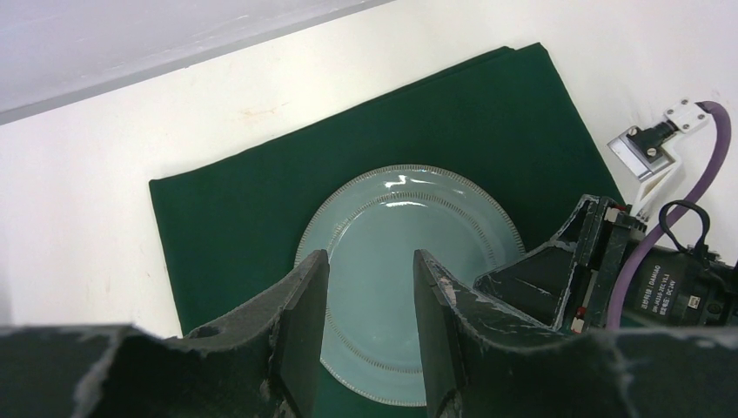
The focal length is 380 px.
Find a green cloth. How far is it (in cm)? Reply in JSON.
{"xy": [483, 121], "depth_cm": 39.6}
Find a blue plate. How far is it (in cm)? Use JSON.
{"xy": [408, 208], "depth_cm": 38.6}
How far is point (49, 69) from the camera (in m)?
0.423
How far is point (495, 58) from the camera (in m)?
0.411
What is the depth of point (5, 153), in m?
0.452
